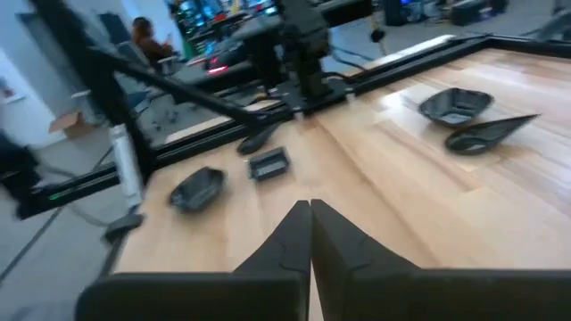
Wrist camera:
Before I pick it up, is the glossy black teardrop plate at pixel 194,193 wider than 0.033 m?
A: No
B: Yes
B: Yes

